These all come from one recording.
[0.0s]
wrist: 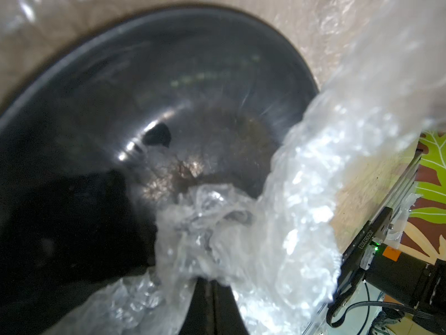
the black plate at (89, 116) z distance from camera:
58 mm
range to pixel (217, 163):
99 mm
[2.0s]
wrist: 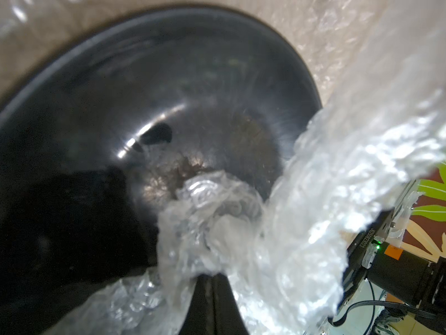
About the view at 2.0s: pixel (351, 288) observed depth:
299 mm
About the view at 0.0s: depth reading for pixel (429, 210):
486 mm
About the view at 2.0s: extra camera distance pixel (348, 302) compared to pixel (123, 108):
246 mm
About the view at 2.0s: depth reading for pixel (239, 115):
95 mm
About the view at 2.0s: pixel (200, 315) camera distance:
62 mm
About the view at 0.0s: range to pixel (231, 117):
94 mm
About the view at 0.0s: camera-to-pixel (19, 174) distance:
50 mm
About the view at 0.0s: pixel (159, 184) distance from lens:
86 mm
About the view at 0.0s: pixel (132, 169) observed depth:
77 mm
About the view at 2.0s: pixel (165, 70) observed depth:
68 mm
